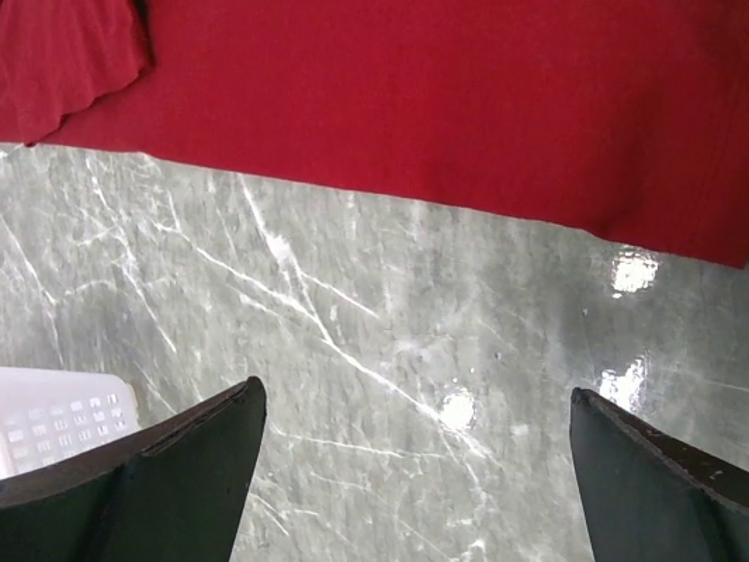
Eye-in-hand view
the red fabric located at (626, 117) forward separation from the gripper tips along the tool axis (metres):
0.107
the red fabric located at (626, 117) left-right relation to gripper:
right
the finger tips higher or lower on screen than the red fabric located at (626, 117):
lower
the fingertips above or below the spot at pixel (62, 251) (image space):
below
